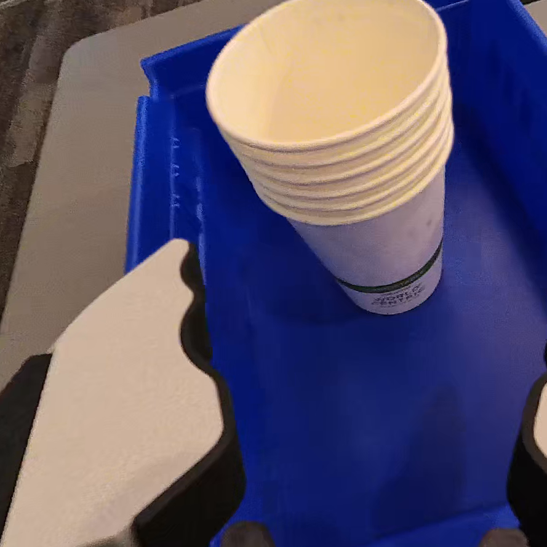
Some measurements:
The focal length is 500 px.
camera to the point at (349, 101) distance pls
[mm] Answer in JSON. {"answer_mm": 209}
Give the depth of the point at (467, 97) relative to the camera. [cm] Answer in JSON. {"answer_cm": 33}
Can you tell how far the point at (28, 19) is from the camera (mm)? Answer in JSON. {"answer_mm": 2582}
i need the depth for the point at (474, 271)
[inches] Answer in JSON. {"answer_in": 11}
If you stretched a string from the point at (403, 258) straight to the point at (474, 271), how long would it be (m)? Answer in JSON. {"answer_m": 0.07}
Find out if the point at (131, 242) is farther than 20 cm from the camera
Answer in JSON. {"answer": true}
